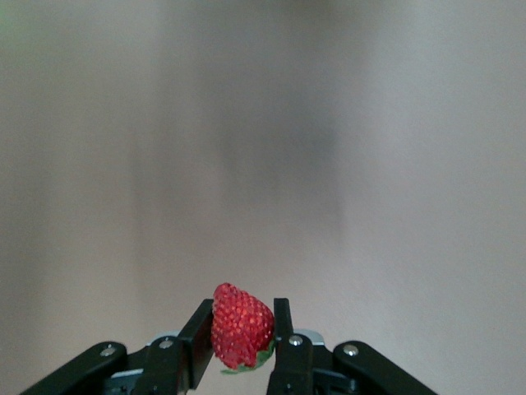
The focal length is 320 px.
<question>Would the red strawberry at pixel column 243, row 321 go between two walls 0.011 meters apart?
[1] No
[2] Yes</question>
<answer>[1]</answer>
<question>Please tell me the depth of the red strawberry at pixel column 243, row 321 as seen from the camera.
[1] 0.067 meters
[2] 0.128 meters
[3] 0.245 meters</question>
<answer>[2]</answer>
